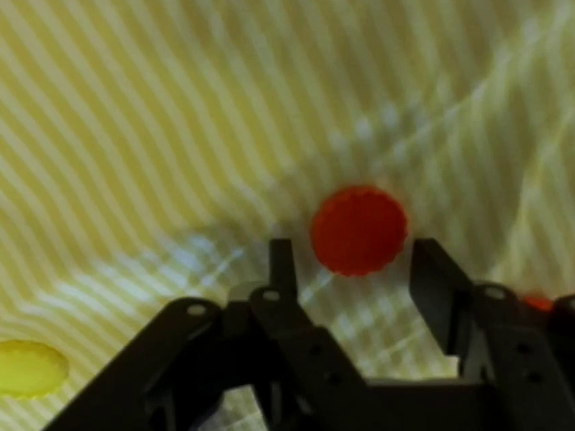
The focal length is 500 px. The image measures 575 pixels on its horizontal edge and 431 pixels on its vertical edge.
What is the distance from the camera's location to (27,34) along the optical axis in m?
0.13

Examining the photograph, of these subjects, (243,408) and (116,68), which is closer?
(116,68)

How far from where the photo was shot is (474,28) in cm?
13.2

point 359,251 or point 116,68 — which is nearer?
point 116,68

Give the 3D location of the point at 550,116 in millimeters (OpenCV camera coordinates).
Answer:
(77, -29, 149)

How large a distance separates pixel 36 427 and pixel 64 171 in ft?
0.41

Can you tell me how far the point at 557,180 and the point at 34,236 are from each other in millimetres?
168

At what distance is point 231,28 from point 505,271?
12.0 centimetres

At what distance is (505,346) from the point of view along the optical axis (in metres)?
0.10

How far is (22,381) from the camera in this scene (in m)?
0.19

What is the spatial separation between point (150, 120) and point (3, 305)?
0.09 m

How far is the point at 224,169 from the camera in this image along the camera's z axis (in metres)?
0.15

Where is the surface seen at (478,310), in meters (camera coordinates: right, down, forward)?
(0.045, 0.022, 0.120)

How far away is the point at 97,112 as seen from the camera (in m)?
0.14

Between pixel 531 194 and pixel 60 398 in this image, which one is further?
pixel 60 398

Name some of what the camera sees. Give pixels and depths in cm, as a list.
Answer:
- striped cloth (33, 96): 14.0 cm

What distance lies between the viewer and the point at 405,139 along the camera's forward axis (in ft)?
0.49

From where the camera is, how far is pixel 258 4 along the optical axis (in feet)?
0.43
